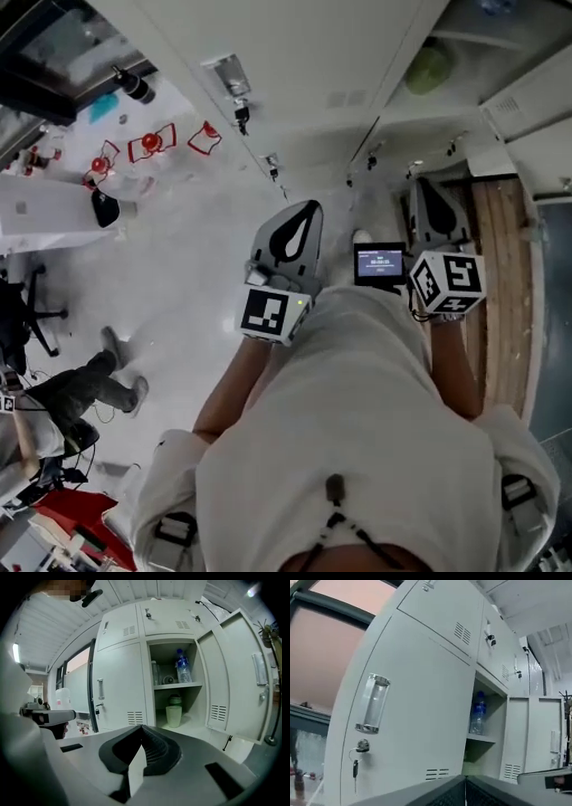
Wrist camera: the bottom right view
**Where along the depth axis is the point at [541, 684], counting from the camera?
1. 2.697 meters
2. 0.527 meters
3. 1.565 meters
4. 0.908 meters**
4

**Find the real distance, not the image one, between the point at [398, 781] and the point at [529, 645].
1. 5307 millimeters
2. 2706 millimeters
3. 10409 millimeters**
1

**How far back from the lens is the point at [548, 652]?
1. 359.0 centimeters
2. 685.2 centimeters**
1

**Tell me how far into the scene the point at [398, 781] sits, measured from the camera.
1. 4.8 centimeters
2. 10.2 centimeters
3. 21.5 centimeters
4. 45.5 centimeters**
3

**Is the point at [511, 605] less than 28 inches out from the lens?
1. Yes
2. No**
2

